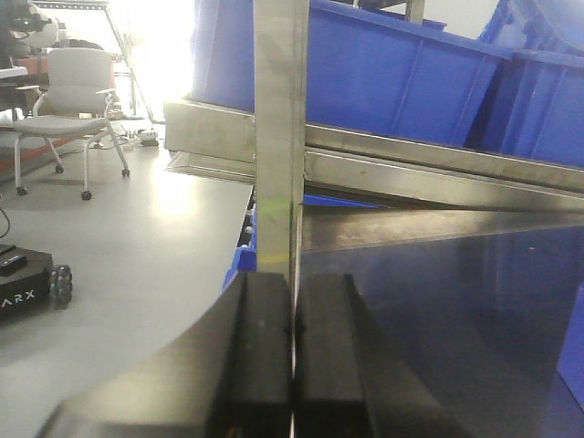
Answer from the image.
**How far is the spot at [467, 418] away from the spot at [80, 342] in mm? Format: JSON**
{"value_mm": 1502}

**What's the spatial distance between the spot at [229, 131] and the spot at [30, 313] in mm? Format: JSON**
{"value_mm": 1435}

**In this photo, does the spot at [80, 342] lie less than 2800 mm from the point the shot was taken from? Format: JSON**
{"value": true}

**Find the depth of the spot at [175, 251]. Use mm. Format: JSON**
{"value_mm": 2132}

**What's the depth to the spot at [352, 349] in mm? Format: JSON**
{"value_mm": 83}

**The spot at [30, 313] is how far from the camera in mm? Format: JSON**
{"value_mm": 1657}

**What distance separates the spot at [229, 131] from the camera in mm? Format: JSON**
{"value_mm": 617}

